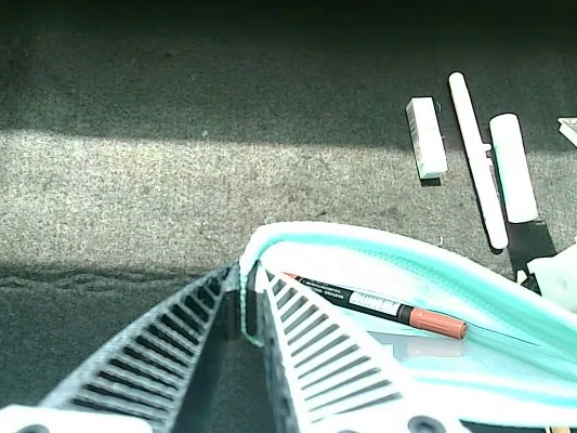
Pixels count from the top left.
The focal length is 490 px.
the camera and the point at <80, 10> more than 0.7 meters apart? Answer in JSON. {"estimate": false}
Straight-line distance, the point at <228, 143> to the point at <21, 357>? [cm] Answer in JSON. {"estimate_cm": 18.6}
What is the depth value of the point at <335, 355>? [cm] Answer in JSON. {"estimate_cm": 10.3}
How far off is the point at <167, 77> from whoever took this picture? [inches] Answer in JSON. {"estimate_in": 13.8}
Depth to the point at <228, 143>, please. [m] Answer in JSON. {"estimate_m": 0.341}
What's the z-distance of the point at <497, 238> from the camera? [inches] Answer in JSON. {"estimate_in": 12.9}
